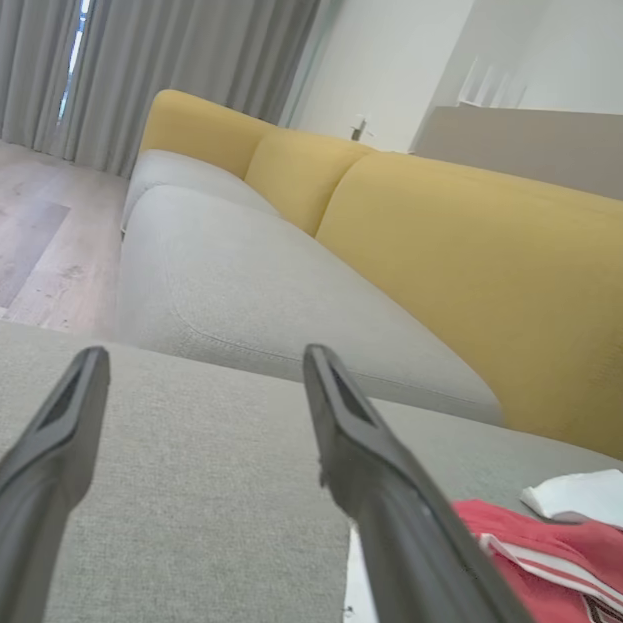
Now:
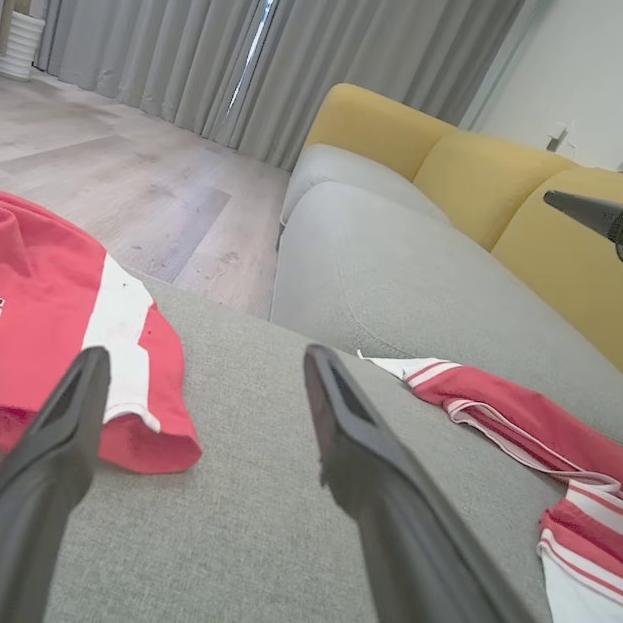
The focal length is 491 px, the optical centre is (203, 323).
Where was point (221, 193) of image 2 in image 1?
[59, 207]
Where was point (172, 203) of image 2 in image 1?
[4, 222]
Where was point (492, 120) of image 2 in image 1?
[305, 116]
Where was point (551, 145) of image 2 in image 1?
[354, 135]
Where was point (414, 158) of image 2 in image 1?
[242, 156]
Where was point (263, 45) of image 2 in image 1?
[84, 54]
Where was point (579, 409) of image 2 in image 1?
[391, 367]
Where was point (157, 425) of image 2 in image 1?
out of view
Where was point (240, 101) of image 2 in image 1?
[69, 112]
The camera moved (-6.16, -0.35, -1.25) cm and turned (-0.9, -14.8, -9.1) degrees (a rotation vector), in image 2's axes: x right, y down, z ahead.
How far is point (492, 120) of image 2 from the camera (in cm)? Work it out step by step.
Same point in image 1: (305, 116)
Lens distortion: small
Without the rotation = (305, 116) rotated by (0.9, 14.8, 9.1) degrees = (486, 116)
Shift in x = 486 - 492 = -6 px, too small to triangulate
Depth: about 270.4 cm
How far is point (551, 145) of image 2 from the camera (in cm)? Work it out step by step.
Same point in image 1: (354, 135)
Lens distortion: too large to triangulate
Depth: about 202.0 cm
